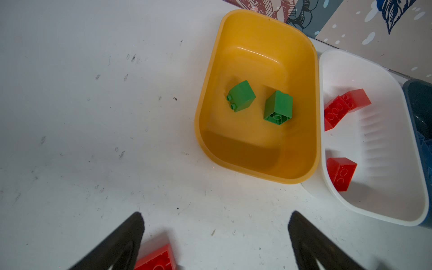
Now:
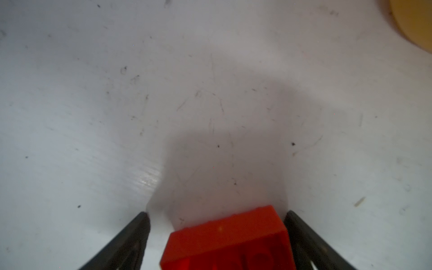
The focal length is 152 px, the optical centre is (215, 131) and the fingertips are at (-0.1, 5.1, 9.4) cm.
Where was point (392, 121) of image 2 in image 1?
[216, 191]
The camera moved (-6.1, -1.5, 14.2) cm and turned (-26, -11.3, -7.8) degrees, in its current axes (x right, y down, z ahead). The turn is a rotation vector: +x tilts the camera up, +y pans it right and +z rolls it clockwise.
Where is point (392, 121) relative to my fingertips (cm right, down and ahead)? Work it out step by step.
In image 1: (216, 191)
Lens distortion: small
Corrected for the turn = (216, 191) rotated by (26, 11.3, 7.8) degrees = (243, 121)
Shift in x = 243 − 392 = -149 px
Pixels from centre = 243 − 215 = 28 px
Depth = (focal length × move right − pixels from centre × move ahead) / shift = (152 × (-6.1) − 28 × 14.2) / (-149) = (-927.2 − 397.6) / (-149) = -1324.8 / (-149) = 8.9 cm
Right of the camera = (x − centre x) × depth / focal length = (392 − 215) × 8.9 / 152 = 10.4 cm
Down from the camera = (y − centre y) × depth / focal length = (121 − 131) × 8.9 / 152 = -0.6 cm
From the fingertips = (right, down, depth) − fingertips = (10.4, -0.6, 8.9) − (-0.1, 5.1, 9.4) = (10.5, -5.7, -0.5) cm
Between the fingers? no
